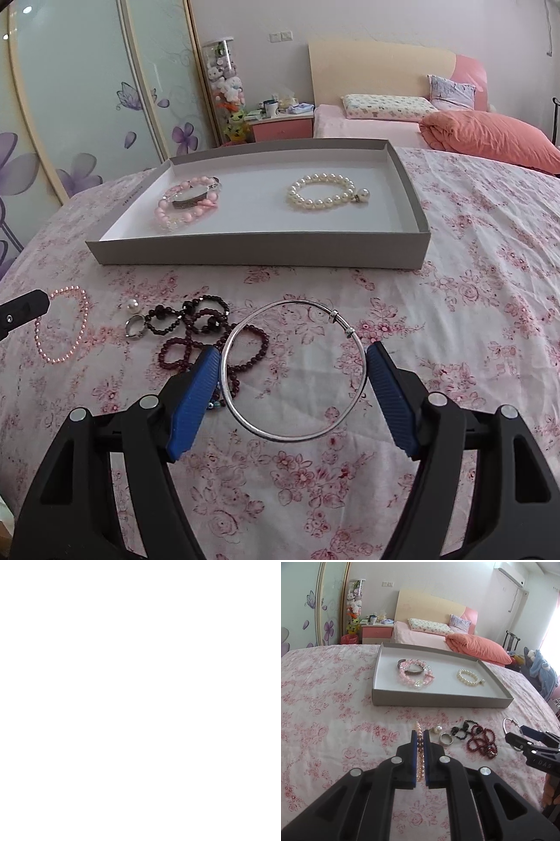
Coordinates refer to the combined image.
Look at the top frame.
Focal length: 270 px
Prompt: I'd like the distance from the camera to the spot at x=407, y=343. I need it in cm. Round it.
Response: The camera sees the spot at x=407, y=343 at a depth of 14 cm.

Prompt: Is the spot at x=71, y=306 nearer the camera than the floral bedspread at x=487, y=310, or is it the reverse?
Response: Of the spot at x=71, y=306 and the floral bedspread at x=487, y=310, nearest the camera position is the floral bedspread at x=487, y=310.

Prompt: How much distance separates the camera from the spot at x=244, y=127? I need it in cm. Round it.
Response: Seen from the camera, the spot at x=244, y=127 lies at a depth of 184 cm.

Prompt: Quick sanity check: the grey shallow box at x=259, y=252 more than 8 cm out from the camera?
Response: Yep.

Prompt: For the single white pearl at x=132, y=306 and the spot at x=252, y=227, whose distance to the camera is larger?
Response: For the single white pearl at x=132, y=306 versus the spot at x=252, y=227, the deeper object is the spot at x=252, y=227.

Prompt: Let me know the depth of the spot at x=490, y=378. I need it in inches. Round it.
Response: Relative to the camera, the spot at x=490, y=378 sits at a depth of 5 in.

